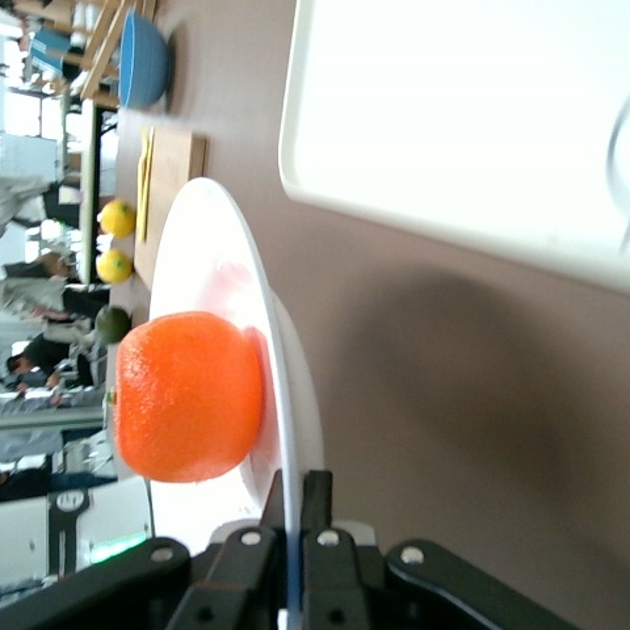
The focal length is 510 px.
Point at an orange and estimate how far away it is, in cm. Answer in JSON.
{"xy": [188, 410], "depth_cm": 19.5}
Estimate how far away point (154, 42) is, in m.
0.707
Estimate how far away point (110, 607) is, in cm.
9.6
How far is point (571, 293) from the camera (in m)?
0.179
